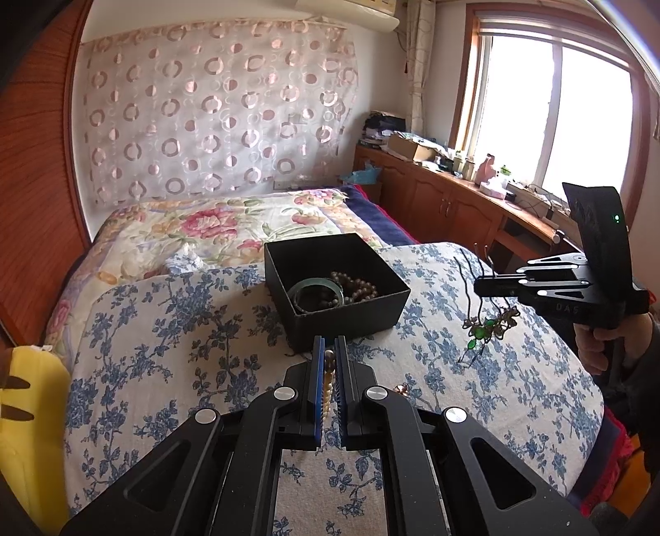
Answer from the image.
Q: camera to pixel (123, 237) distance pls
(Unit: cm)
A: 80.1 cm, roughly.
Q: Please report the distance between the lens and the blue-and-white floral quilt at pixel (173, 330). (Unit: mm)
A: 243 mm or so.
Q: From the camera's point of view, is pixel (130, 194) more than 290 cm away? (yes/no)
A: No
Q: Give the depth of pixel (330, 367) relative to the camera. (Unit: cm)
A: 11.4 cm or so.
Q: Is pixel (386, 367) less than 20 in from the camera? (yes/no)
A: Yes
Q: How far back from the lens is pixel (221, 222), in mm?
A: About 1056 mm.
